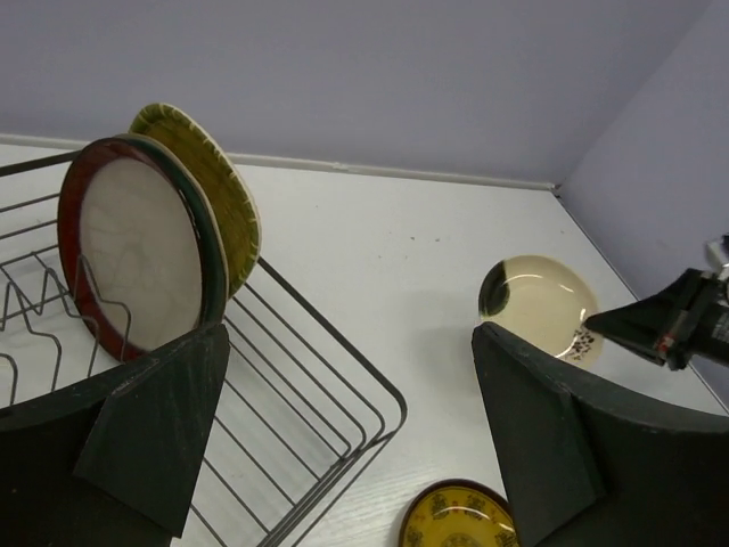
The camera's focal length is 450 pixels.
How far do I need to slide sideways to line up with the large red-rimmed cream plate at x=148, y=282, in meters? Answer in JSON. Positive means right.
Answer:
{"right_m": -0.187}
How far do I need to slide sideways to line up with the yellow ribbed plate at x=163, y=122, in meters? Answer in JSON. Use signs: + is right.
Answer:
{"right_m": -0.160}
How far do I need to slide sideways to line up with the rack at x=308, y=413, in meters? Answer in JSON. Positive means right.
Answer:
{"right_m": -0.055}
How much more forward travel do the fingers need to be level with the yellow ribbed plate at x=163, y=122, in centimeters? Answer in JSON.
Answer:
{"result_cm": 24.5}
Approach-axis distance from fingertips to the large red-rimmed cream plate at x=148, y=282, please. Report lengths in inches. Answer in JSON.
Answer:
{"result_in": 6.5}
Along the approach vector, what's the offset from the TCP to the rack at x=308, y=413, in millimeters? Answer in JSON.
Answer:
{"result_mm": 99}
